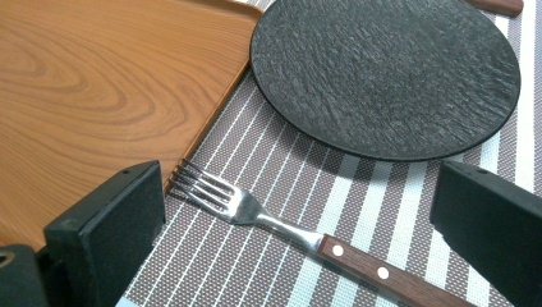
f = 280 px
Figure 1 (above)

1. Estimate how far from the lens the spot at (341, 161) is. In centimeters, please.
20.1
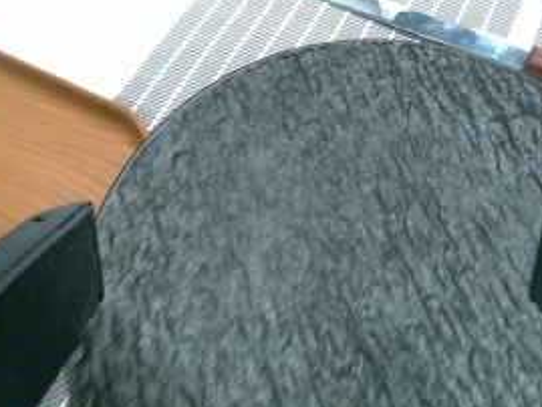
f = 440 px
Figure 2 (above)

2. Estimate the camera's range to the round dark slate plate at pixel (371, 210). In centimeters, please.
16.3
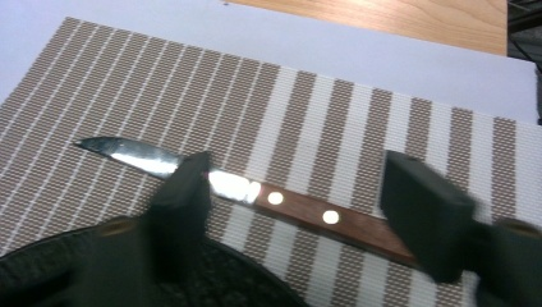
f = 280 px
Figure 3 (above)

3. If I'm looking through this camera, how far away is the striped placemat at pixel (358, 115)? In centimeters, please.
15.6
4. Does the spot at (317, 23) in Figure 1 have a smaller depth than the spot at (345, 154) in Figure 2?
no
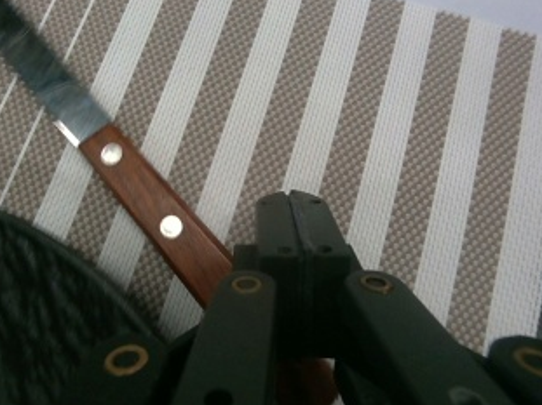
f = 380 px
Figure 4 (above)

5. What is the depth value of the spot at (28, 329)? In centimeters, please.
8.7
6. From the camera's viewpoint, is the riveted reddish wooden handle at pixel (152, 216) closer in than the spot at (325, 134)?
yes
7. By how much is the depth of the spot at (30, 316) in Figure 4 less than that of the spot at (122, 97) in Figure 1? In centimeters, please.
14.5
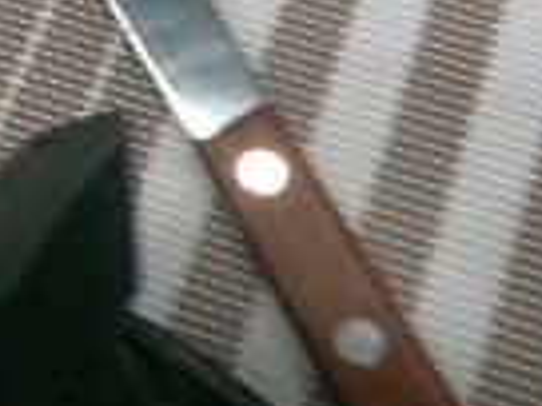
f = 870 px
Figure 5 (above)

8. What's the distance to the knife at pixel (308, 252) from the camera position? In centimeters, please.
12.1
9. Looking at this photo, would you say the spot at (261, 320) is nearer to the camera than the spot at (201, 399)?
no
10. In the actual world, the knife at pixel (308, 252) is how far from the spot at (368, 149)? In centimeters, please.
2.0
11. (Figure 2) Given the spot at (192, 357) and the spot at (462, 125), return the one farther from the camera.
spot at (462, 125)
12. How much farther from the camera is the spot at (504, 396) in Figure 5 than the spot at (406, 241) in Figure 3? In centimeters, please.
4.0
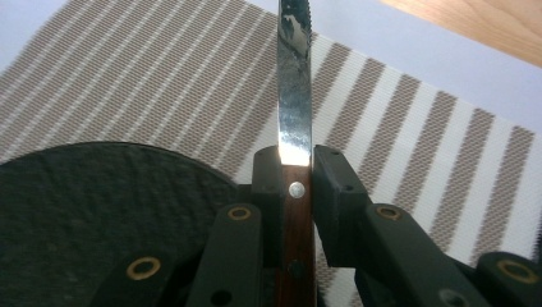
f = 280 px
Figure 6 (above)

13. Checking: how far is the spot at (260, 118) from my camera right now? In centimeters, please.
15.5
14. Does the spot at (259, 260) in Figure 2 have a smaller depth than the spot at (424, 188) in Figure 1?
yes
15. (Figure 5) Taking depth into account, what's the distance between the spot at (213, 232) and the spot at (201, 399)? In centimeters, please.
3.2
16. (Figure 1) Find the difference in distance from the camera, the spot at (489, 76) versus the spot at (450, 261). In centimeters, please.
4.6
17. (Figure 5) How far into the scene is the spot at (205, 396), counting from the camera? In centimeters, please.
10.5
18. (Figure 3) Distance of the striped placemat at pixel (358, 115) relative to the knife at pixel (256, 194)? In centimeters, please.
7.2
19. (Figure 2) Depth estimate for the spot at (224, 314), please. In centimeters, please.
14.8
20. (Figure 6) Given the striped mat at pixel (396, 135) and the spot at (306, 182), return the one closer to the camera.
spot at (306, 182)
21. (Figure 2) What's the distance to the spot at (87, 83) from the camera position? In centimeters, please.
20.6
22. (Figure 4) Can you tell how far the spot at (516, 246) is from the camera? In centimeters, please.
11.5
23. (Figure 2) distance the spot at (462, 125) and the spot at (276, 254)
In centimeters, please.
8.9
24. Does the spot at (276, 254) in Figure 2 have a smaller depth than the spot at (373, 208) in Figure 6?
no
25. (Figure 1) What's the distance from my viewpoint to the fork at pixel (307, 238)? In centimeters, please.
17.2
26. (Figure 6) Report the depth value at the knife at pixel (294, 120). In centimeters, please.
9.7
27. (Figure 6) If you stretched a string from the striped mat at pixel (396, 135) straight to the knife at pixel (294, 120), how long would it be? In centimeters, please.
8.4
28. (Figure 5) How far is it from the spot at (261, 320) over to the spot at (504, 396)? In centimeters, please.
3.6
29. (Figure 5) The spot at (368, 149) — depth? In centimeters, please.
13.1
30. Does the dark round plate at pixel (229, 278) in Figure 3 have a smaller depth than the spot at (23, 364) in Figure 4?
no
